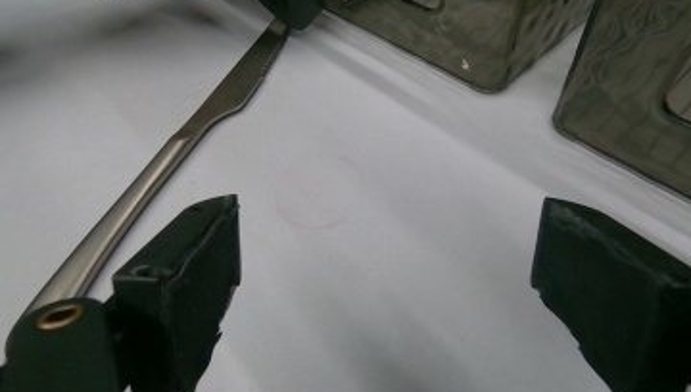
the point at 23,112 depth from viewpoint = 238 millimeters
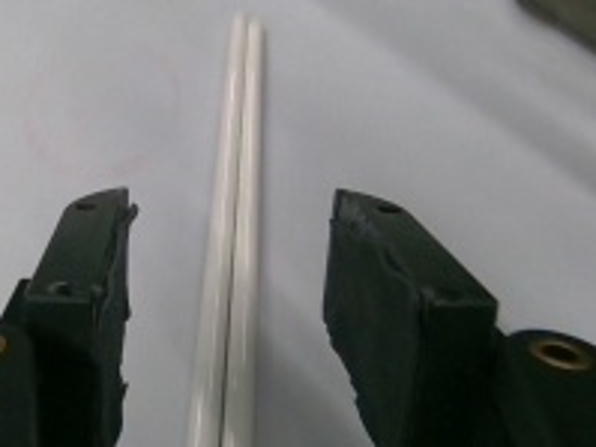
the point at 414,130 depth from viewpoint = 159 millimeters
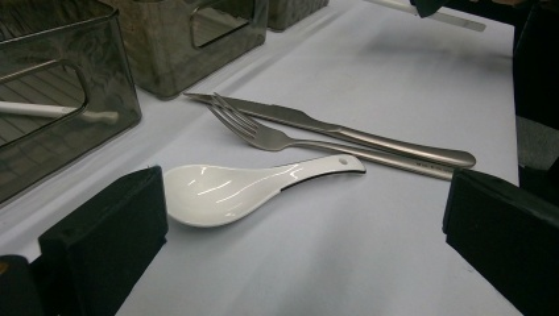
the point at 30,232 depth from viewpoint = 144 millimeters
